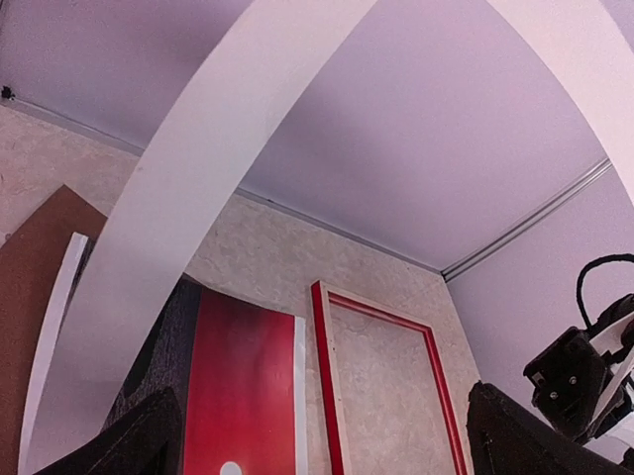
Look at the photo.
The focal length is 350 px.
Measured at the fingertips, my distance to the brown backing board located at (32, 254) is 0.338 metres.
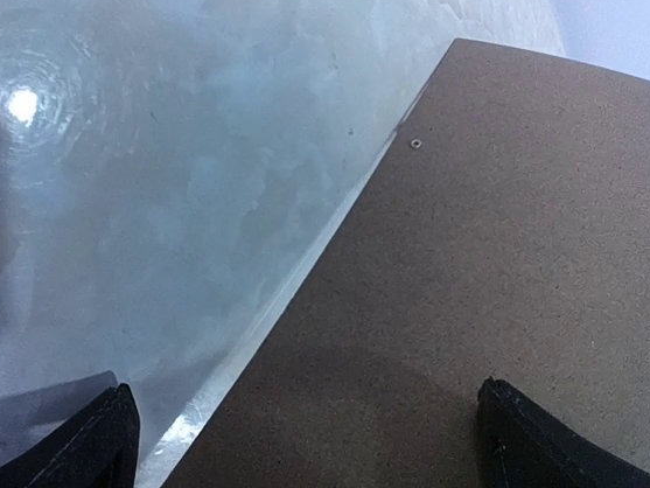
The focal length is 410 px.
Measured at the fingertips, my distance to the brown backing board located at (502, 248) is 0.075 metres.
